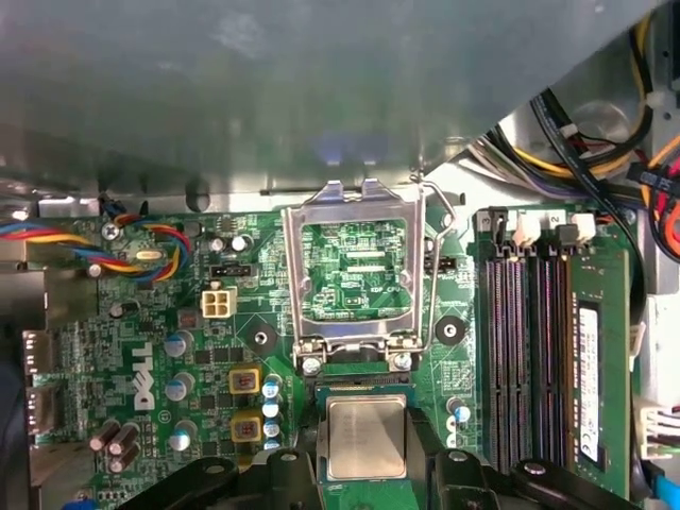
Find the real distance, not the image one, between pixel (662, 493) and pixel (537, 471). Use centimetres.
8.7 cm
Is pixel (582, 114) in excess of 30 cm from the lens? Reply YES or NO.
NO
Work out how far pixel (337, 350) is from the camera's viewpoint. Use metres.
0.162 m
